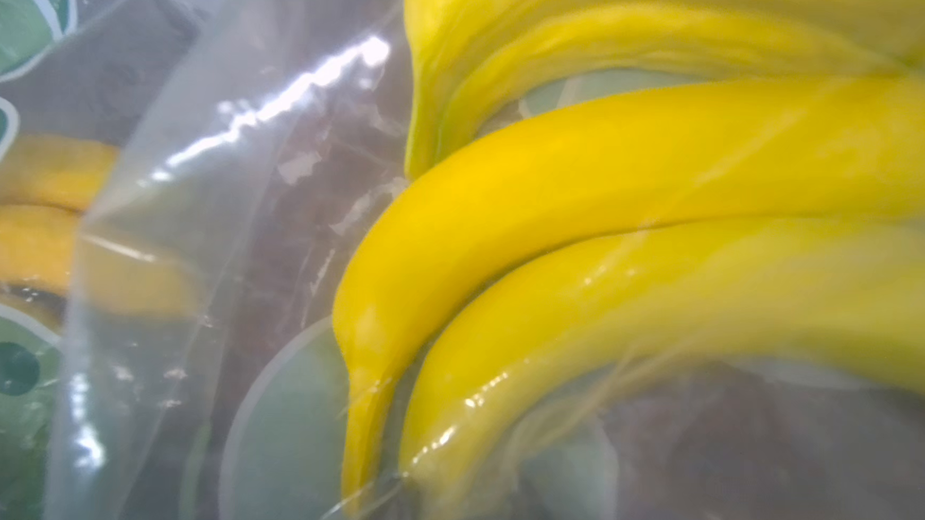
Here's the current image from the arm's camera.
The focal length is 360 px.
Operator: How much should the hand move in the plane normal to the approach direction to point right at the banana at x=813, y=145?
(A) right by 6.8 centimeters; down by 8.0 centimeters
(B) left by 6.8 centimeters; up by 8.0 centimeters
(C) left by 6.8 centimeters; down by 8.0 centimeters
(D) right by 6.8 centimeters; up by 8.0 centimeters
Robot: D
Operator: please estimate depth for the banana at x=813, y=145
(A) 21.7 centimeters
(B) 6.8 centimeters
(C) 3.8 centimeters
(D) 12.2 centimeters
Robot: B
